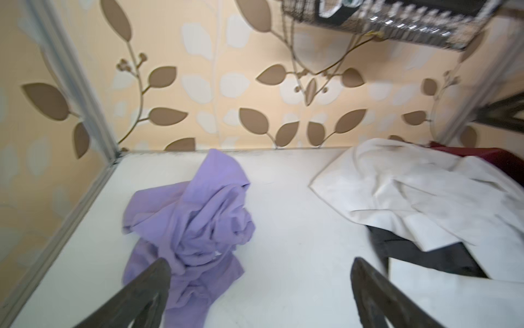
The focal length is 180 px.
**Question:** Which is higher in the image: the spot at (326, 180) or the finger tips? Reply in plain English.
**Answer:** In the image, the spot at (326, 180) appears higher than the finger tips.

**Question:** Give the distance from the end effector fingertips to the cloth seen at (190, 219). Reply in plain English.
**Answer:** Looks like 24.1 centimeters.

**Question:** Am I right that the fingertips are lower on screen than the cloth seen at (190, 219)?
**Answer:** Yes.

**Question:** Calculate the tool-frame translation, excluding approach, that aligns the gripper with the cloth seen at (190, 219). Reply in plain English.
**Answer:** Move 11.5 centimeters left and 12.4 centimeters down.

